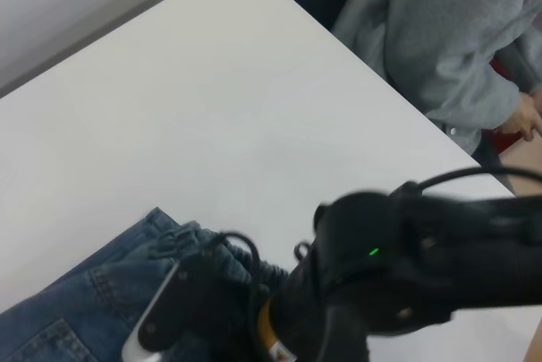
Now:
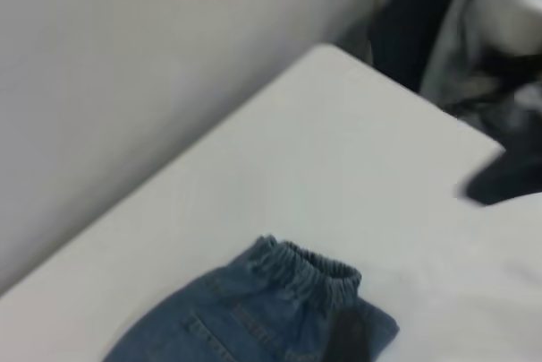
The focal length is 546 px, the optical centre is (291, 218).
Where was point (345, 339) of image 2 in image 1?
on the gripper
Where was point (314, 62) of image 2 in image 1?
out of view
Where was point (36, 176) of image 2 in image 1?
out of view
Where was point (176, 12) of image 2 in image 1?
out of view
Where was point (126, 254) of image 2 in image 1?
out of view
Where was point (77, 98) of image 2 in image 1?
out of view
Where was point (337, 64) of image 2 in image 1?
out of view
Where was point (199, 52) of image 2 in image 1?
out of view
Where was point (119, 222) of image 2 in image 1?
out of view
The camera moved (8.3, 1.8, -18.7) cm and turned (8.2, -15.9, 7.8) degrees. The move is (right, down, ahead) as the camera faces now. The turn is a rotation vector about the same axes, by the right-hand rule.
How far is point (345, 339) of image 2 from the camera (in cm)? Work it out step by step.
Same point in image 1: it moves with the camera, so can't triangulate
Depth by eye ≈ 10.8 cm
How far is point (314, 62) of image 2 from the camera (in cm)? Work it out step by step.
Same point in image 1: out of view, so can't triangulate
Depth by eye ≈ 89.9 cm
